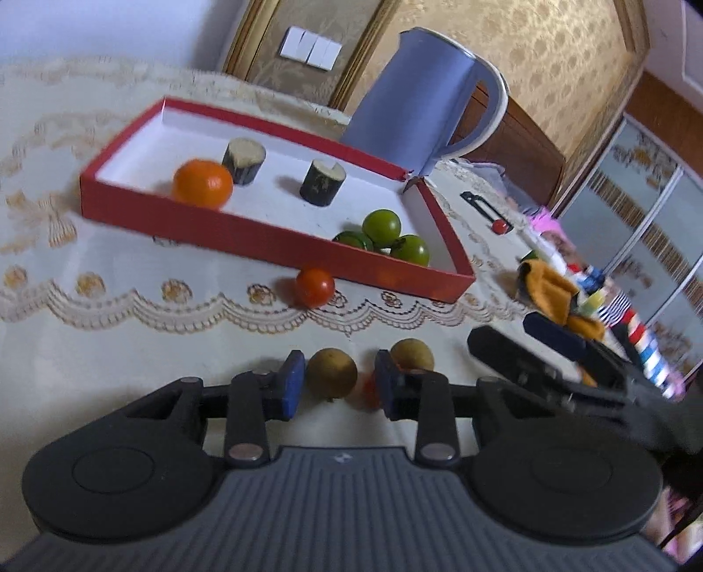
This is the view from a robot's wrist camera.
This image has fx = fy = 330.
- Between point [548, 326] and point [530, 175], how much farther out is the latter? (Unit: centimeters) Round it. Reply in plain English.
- Point [530, 175] is 158 cm farther back.
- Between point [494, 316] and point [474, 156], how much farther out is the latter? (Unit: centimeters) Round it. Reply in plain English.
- Point [474, 156] is 106 cm farther back.
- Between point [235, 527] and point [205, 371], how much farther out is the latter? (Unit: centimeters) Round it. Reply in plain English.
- Point [205, 371] is 11 cm farther back.
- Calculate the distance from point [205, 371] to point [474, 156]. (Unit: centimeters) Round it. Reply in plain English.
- It's about 154 cm.
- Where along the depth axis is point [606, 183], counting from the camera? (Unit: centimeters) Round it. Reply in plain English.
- Around 248 cm.
